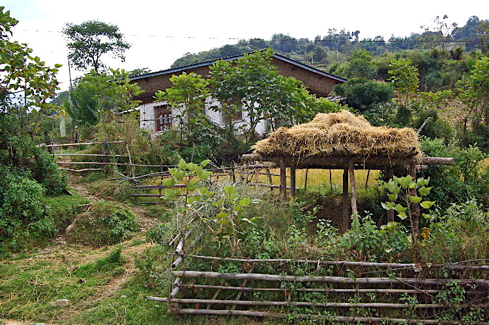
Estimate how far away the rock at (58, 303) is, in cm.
478.7
